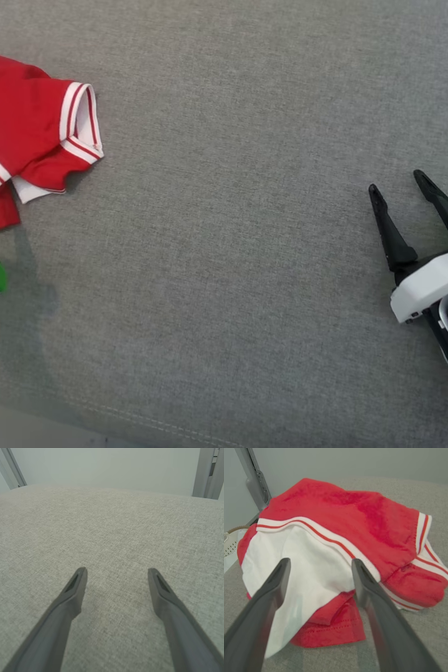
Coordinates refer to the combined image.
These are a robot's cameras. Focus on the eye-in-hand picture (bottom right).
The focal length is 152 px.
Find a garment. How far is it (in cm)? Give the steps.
Pixel: (366, 526)
Edges: (244, 584), (428, 532)
Span in pixels = sqrt((428 - 244)^2 + (584 - 532)^2) = 191 px
Physical span: about 20.1 cm
Depth = focal length * physical span / span in pixels = 152 * 20.1 / 191 = 16.0 cm
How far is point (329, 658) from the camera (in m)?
0.127
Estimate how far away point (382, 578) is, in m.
0.121
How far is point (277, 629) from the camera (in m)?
0.120
